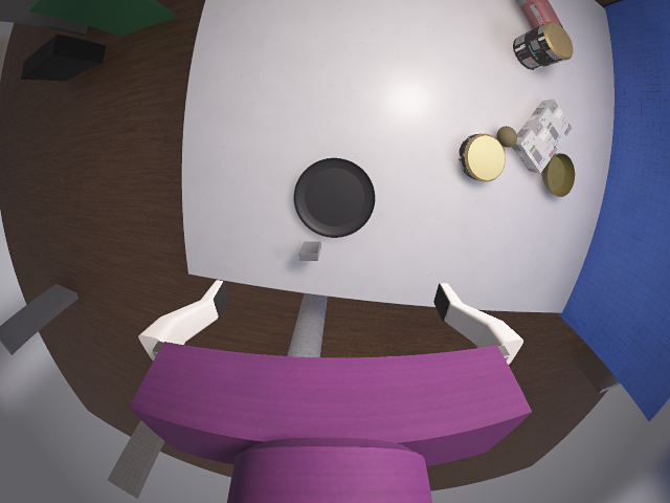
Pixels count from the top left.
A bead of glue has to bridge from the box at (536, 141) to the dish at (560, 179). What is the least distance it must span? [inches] 0.3 in
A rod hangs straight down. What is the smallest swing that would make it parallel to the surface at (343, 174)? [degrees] 89°
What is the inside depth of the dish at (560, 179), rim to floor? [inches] 1.0 in
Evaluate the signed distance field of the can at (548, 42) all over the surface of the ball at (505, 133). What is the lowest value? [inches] 5.9 in
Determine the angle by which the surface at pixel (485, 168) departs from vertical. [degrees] 90°
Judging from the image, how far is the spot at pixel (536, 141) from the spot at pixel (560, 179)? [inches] 5.3 in
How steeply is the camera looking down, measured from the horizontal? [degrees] 68°
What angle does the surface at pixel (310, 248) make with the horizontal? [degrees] 89°
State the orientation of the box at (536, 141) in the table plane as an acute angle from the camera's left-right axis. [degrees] 51°
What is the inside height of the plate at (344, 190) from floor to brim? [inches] 0.4 in
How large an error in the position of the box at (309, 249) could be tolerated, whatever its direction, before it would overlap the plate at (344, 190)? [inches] 0.6 in
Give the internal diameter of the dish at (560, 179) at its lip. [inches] 3.5 in
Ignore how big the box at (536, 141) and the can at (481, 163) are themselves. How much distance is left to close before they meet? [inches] 1.4 in
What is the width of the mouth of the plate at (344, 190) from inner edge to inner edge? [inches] 5.4 in
